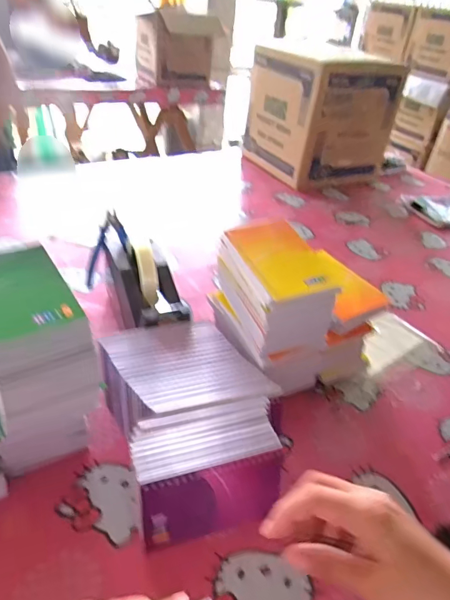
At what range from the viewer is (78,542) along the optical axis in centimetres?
39.1

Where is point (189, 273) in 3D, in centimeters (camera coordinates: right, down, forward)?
(-6.2, -4.6, 75.8)

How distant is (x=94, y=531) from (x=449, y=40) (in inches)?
94.77

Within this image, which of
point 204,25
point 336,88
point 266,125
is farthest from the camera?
point 204,25

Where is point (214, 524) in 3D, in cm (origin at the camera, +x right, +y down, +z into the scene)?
(-1.0, 20.6, 40.7)

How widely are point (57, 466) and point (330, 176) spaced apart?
0.965 metres

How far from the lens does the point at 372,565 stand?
0.263 meters

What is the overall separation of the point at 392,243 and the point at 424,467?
54.6cm

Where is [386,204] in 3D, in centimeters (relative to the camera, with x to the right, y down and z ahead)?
(39.4, -23.3, 107.7)

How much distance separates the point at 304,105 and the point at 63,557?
38.68 inches

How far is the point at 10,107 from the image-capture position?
139.8 cm

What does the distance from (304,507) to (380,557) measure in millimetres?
51

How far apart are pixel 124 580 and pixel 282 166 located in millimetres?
986

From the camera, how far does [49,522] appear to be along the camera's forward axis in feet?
1.310

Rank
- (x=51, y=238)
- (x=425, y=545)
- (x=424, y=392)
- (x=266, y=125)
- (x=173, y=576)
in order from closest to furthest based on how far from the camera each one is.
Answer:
(x=425, y=545)
(x=173, y=576)
(x=424, y=392)
(x=51, y=238)
(x=266, y=125)

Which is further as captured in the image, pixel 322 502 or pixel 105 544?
pixel 105 544

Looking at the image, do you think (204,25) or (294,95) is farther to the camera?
(204,25)

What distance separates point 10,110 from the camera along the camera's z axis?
55.19 inches

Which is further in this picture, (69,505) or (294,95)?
(294,95)

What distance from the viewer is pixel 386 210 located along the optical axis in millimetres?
1047

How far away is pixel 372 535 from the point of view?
0.264 m

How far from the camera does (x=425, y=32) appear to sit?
2.065 meters

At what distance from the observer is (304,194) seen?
1106 millimetres
